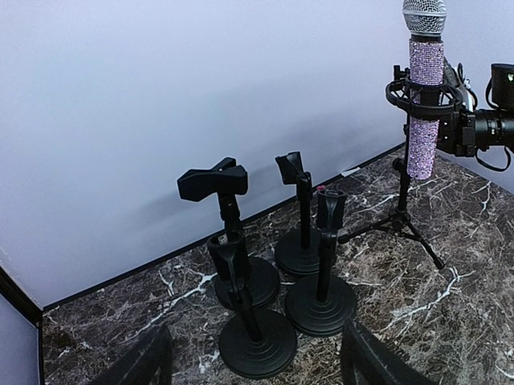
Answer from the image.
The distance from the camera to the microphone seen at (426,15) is 19.4 cm.
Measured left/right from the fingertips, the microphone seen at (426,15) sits 17.0 cm right.
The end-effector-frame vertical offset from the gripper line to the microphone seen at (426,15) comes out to 16.9 cm up.
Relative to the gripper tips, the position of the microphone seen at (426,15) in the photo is higher.
